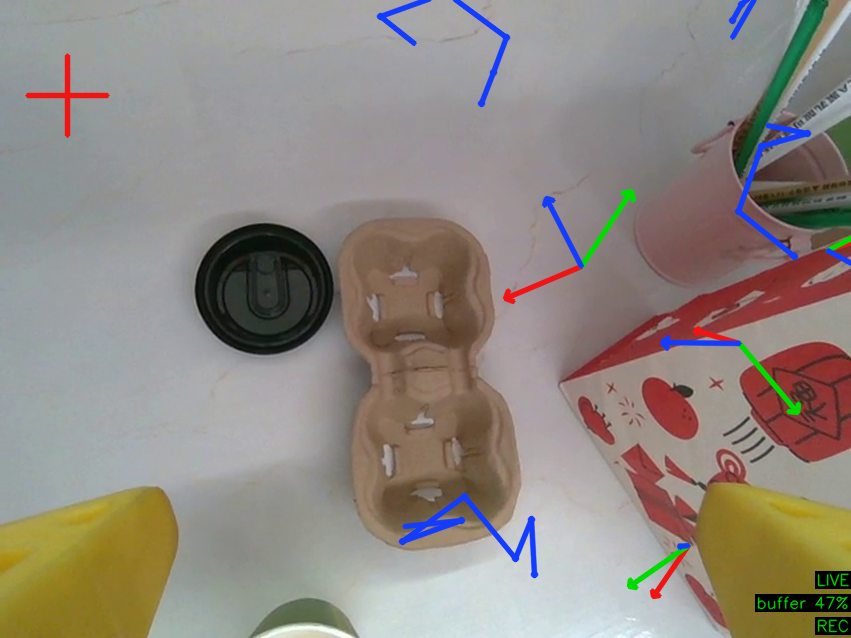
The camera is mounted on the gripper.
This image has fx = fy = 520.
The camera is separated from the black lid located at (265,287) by 0.366 m.
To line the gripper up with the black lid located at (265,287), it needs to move 0.116 m left.
